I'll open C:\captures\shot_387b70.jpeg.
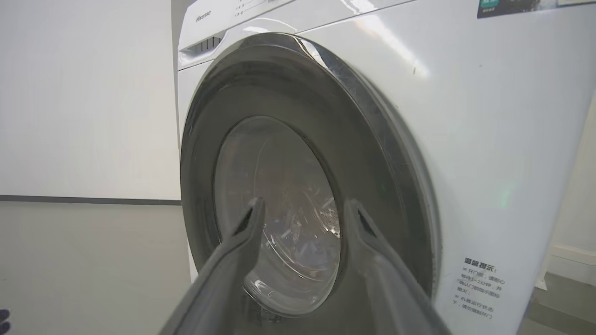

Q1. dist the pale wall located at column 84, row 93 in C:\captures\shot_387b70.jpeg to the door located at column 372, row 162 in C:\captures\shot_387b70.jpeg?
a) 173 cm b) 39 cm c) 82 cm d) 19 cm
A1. a) 173 cm

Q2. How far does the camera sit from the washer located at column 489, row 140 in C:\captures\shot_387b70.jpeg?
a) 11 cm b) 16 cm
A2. b) 16 cm

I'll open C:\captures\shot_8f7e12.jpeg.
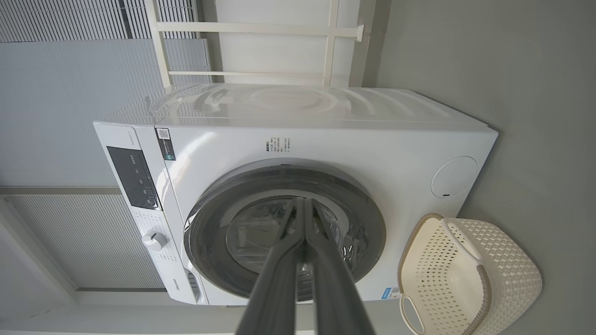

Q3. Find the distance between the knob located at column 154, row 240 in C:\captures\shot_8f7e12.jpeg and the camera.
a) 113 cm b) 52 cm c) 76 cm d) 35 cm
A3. b) 52 cm

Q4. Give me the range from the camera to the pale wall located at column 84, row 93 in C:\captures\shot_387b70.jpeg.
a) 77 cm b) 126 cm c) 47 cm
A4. b) 126 cm

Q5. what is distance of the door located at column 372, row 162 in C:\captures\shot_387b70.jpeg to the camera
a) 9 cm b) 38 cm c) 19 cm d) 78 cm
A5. c) 19 cm

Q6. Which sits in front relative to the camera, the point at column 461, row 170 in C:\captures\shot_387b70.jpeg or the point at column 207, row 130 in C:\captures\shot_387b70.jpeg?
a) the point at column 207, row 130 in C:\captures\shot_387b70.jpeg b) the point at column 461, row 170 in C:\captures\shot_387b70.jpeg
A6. b) the point at column 461, row 170 in C:\captures\shot_387b70.jpeg

